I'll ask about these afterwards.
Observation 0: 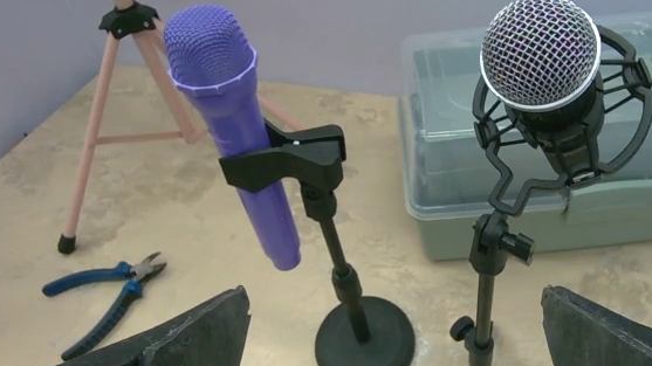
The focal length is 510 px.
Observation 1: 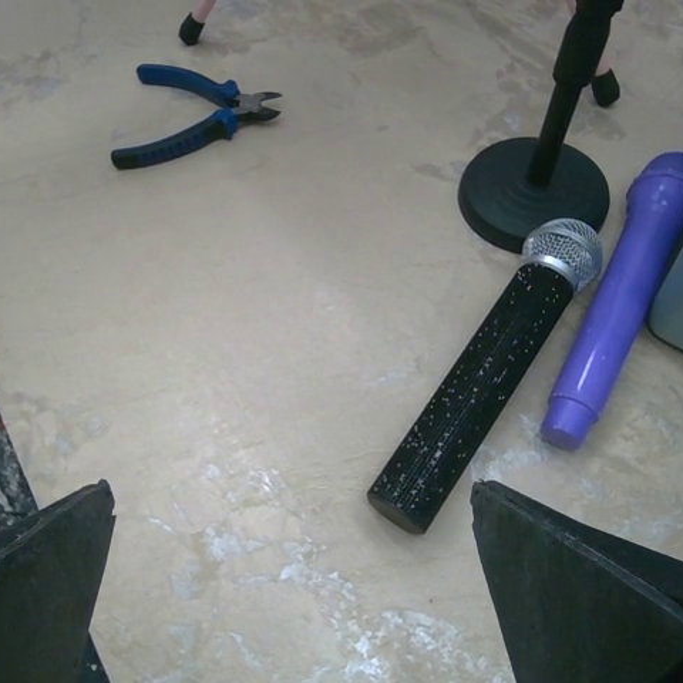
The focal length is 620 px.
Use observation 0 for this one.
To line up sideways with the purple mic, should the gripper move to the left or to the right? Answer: Left.
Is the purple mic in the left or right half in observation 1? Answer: Right.
